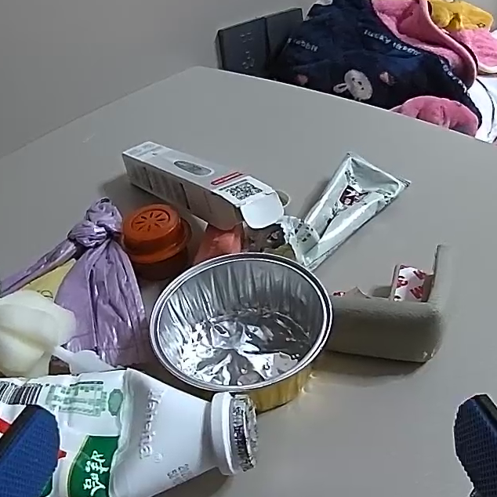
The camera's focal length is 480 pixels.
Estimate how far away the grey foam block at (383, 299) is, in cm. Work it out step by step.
True size ≈ 5.3 cm
Edges: (333, 295), (445, 305)
Size in the image = √((445 − 333)² + (305 − 295)²) = 112 px
Distance = focal length × true size ÷ size in the image = 480 × 5.3 ÷ 112 = 22.7 cm
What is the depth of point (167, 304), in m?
0.230
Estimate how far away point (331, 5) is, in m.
0.614
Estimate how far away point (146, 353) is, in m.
0.237
